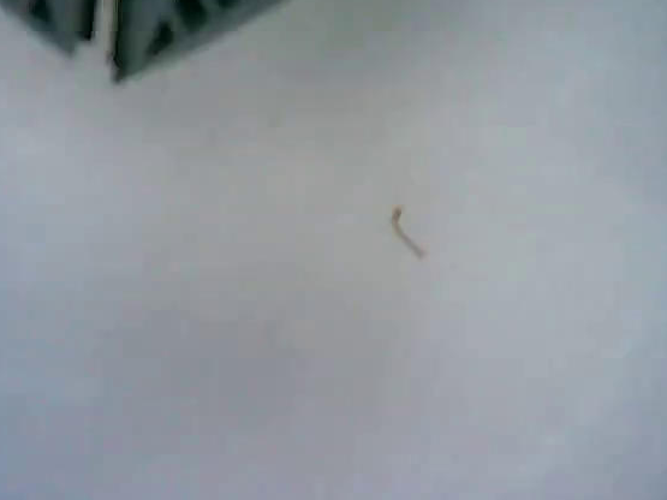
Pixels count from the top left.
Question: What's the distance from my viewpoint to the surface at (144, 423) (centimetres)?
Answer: 17.2

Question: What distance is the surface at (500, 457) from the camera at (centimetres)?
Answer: 16.4

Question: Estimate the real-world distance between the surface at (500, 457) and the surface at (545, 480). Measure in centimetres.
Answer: 1.3

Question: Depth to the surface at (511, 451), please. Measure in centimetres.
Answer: 16.5

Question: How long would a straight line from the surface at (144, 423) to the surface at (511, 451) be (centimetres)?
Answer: 11.2

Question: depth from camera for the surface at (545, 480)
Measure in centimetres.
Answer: 16.2

